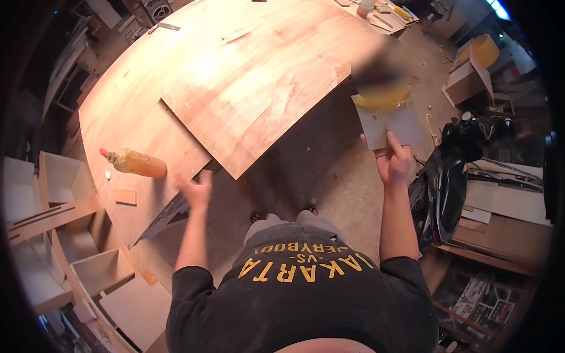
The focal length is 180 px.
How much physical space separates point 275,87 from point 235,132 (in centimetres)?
24.7

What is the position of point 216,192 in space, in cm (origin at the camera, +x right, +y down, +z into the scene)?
(-53.9, 13.4, 140.7)

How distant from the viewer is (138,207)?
2.067 feet

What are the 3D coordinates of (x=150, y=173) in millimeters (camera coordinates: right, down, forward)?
(-493, -12, 551)

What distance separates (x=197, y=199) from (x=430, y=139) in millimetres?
2418

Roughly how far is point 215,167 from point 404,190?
845 mm

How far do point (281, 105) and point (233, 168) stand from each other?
299mm

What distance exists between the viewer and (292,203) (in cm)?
148.9

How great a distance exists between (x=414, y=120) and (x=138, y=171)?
2446 millimetres

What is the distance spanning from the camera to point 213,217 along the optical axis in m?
1.391

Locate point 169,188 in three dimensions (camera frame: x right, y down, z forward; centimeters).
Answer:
(-46.5, 4.7, 64.5)

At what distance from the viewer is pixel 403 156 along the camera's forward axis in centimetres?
30.9

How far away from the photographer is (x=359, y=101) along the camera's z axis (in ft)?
1.062

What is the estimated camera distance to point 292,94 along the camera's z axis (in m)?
0.669

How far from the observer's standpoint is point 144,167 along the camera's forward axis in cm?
49.9

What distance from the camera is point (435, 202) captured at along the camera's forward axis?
849 millimetres

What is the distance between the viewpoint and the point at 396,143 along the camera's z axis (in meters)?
0.324

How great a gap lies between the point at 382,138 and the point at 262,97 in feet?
1.617

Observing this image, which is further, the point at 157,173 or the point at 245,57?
the point at 245,57
